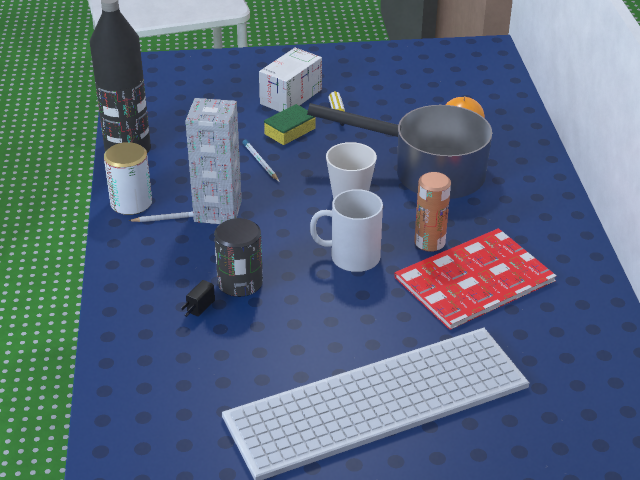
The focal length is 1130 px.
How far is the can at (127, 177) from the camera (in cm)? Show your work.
Actual size ≈ 12.6 cm
Edge pixels: (123, 143), (133, 214)
Size in pixels = √((133 − 123)² + (214 − 143)²) = 72 px
Distance from the camera = focal length × actual size ÷ size in pixels = 1130 × 12.6 ÷ 72 = 197.8 cm
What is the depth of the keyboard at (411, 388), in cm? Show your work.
Actual size ≈ 43.1 cm
Edge pixels: (238, 446), (508, 357)
Size in pixels = √((508 − 238)² + (446 − 357)²) = 284 px
Distance from the camera = focal length × actual size ÷ size in pixels = 1130 × 43.1 ÷ 284 = 171.5 cm
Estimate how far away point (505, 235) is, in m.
1.939
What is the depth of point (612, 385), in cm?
167.8
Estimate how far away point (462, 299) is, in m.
1.810
